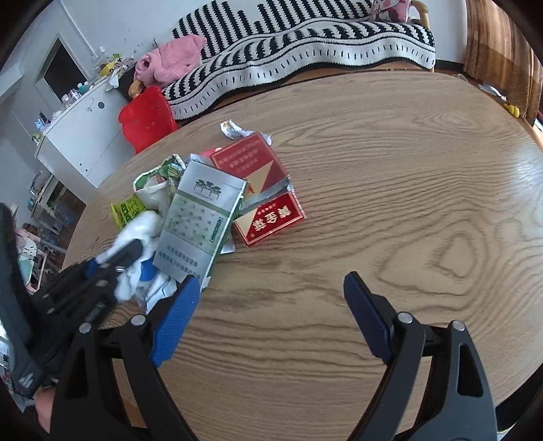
What's the distance to the spot at pixel <155, 279> from the camera position? (Unit: centimetres) Roughly is fine. Answer in JSON.
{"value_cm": 17}
Is the spot at pixel <158, 88> nearer to the camera than the spot at pixel <167, 182>, or the other way round? Answer in JSON.
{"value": "spot at pixel <167, 182>"}
Would you say the spot at pixel <398, 162> is behind the spot at pixel <216, 140>, depth-wise, from the camera's view? Answer in JSON.
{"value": false}
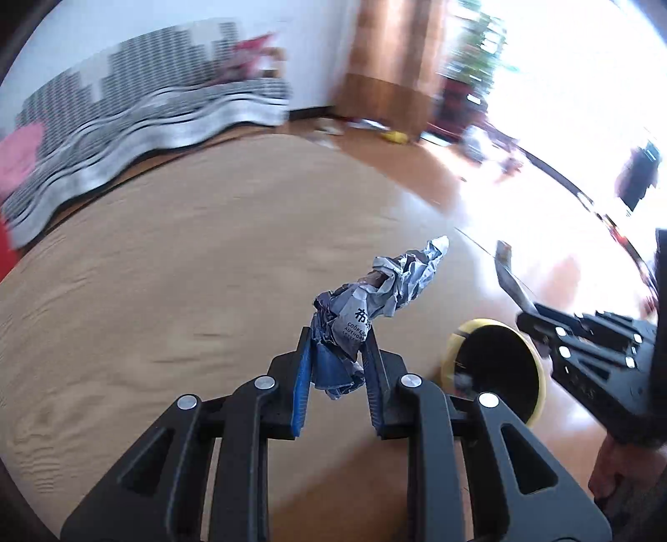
What's the distance to the spot at pixel <144, 164> from the camera position? (Unit: centimetres) Roughly is fine. Answer in JSON.
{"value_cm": 73}
Is the spot at pixel <478, 140> nearer to the camera than the spot at pixel <154, 249>, or the other way round? Answer in JSON.
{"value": "spot at pixel <154, 249>"}
Would you say the spot at pixel <453, 266> is behind the spot at pixel <369, 311>, depth-wise, from the camera's view? Answer in JSON.
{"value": true}
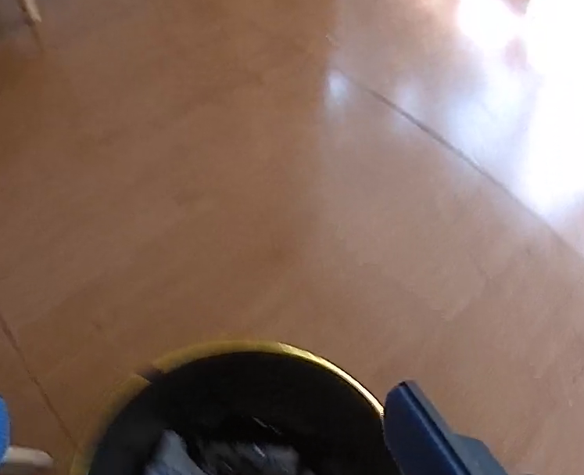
What's the distance to the spot at pixel <92, 238> from the camera position? (Unit: centimetres) Roughly is fine. Answer in JSON.
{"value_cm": 71}
Is the spot at pixel <545, 306> nearer to the camera than the spot at pixel <466, 422>, or the other way round? Answer in JSON.
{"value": "spot at pixel <466, 422>"}
Would you say the spot at pixel <20, 458> is behind the spot at pixel <143, 12>, depth-wise, from the camera's view? Answer in JSON.
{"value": false}
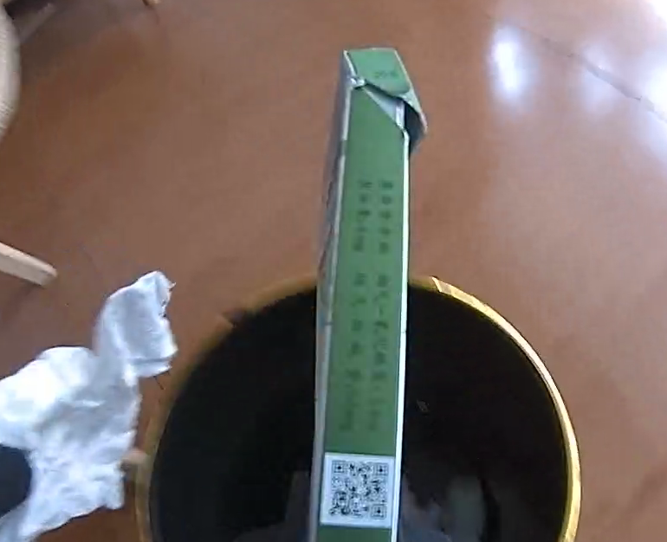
What's the distance to the spot at pixel <576, 263> from the camera position? (Unit: centimetres) Roughly is fine. Answer in JSON.
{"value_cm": 57}
Is the spot at pixel <396, 124> nearer to the camera than the spot at pixel <650, 223>, or the other way round? Answer in JSON.
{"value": "spot at pixel <396, 124>"}
Would you say the spot at pixel <30, 398> is behind the spot at pixel <461, 112>, depth-wise, from the camera's view? Answer in JSON.
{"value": false}
